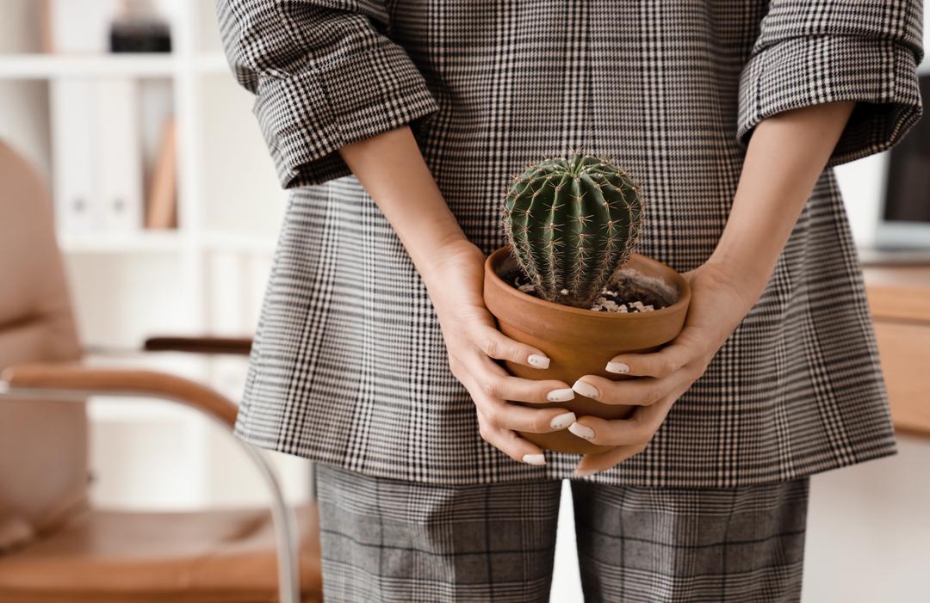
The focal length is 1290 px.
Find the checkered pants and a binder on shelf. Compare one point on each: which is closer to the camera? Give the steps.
Checkered pants: at (521, 539), depth ≈ 107.0 cm
Binder on shelf: at (96, 155), depth ≈ 251.2 cm
Depths: 107.0 < 251.2
Closer to the camera: checkered pants
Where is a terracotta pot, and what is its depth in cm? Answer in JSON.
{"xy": [579, 339], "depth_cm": 87.4}
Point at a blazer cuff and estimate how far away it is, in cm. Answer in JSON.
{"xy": [337, 109], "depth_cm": 99.8}
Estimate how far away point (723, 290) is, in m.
0.95
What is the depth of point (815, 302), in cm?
108.4
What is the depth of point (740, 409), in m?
1.03
